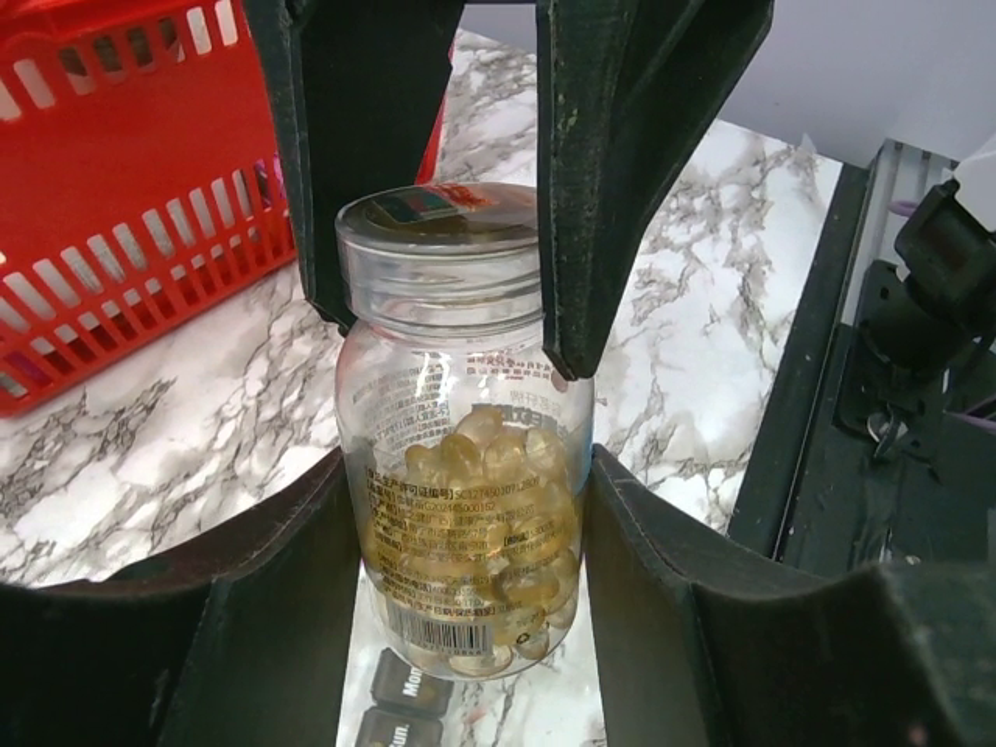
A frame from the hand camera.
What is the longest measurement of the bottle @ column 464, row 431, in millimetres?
about 101 mm
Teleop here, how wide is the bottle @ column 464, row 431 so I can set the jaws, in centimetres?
about 4.6 cm
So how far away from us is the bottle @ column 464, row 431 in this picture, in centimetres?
about 9.9 cm
